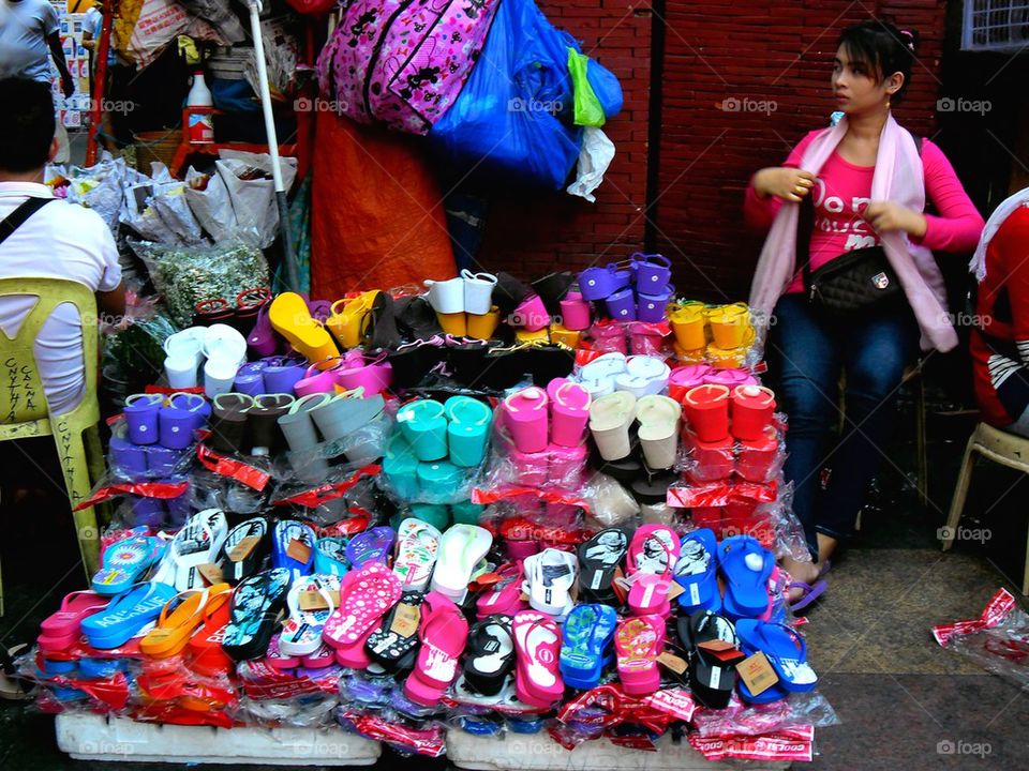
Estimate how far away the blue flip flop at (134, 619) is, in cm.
264.1
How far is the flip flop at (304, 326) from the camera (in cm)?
339.6
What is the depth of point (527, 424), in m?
2.939
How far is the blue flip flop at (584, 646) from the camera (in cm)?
249.7
